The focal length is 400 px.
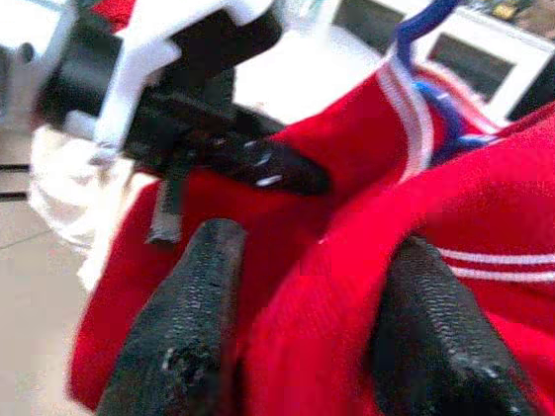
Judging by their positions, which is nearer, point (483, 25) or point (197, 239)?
point (197, 239)

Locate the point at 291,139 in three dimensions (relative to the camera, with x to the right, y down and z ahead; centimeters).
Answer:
(0.6, -3.3, 19.5)

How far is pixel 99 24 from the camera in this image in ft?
0.532

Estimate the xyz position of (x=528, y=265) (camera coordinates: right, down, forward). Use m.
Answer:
(0.056, 0.013, 0.091)

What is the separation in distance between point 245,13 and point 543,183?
0.099 meters

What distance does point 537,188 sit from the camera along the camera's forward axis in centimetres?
8.1

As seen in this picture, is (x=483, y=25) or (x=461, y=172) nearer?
(x=461, y=172)

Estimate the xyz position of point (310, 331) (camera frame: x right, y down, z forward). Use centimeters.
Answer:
(0.6, 2.2, 7.2)

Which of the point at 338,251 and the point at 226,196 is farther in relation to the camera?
the point at 226,196

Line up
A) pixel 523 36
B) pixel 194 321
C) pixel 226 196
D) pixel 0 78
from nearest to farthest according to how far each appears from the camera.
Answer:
pixel 194 321 < pixel 0 78 < pixel 226 196 < pixel 523 36

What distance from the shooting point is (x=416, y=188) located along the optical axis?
0.272 ft

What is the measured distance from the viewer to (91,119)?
163 mm

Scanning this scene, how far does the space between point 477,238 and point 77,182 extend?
1.369ft

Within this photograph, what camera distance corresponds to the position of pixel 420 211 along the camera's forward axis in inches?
3.12

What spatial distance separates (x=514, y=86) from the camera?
1097mm

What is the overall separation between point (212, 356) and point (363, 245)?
0.108ft

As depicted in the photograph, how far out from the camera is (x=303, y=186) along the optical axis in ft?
0.670

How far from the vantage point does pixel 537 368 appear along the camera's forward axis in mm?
92

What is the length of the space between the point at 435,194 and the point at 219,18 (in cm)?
9.2

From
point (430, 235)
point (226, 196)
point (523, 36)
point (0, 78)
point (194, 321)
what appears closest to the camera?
point (194, 321)

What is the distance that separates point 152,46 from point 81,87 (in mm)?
41

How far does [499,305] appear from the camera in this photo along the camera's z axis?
0.096m

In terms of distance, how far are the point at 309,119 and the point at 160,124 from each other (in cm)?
6.8
